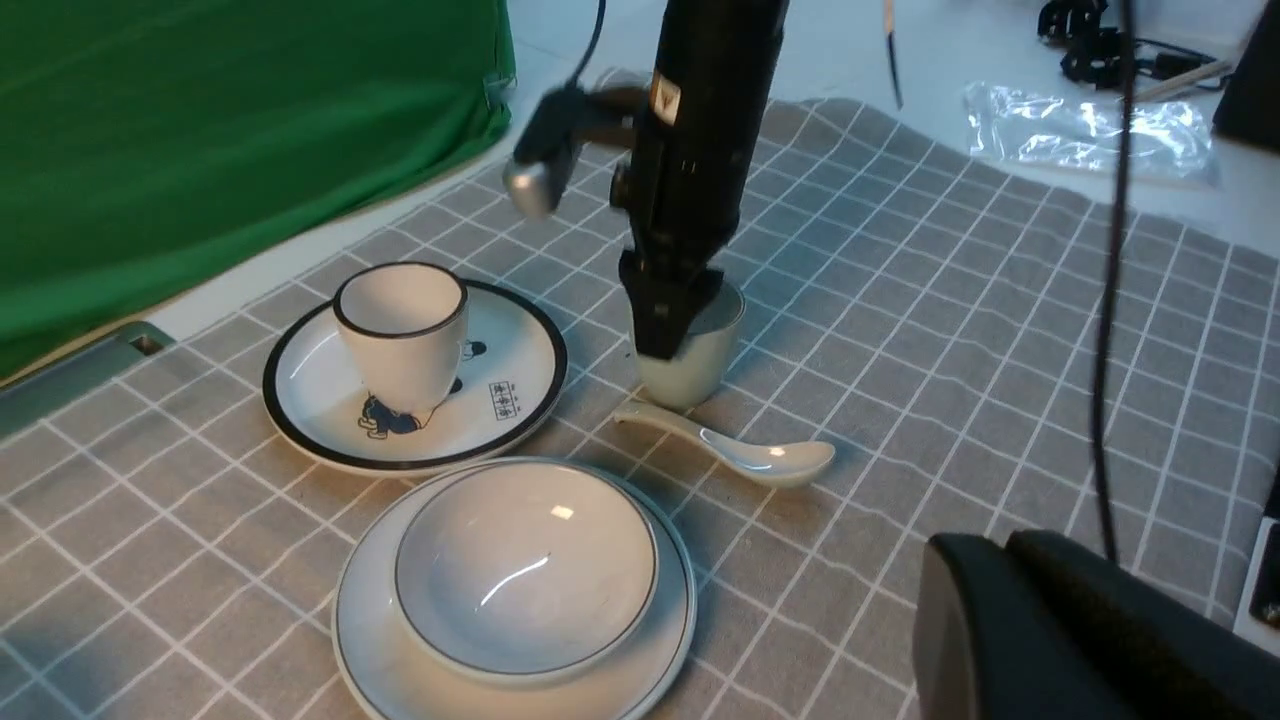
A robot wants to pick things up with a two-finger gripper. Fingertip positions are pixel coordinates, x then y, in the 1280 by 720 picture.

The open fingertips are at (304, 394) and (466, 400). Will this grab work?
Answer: No

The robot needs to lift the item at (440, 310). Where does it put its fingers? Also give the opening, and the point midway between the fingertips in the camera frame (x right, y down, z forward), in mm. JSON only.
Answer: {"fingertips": [[331, 357], [482, 337]], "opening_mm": 90, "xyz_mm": [-144, -15, 554]}

